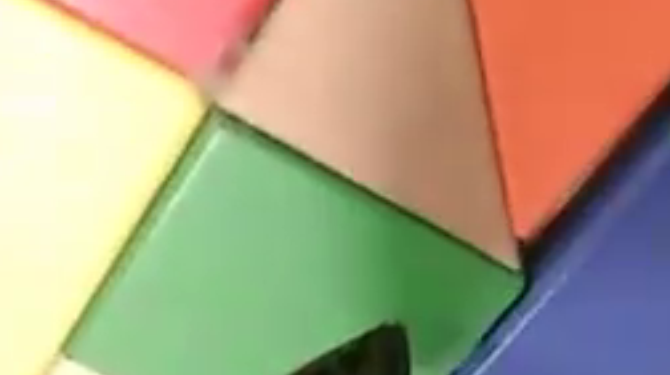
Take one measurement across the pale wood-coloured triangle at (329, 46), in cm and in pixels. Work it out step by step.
True size ≈ 2.1 cm
Endpoints: (239, 63), (470, 21)
Size in pixels = sqrt((470 - 239)^2 + (63 - 21)^2) = 235 px
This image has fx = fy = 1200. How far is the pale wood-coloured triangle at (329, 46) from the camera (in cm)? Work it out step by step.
Depth = focal length * true size / size in pixels = 1200 * 2.1 / 235 = 10.7 cm
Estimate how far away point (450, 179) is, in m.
0.114
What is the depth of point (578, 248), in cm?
11.9
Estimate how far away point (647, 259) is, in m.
0.119
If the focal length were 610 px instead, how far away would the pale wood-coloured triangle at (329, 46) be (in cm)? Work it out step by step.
Depth = focal length * true size / size in pixels = 610 * 2.1 / 235 = 5.5 cm
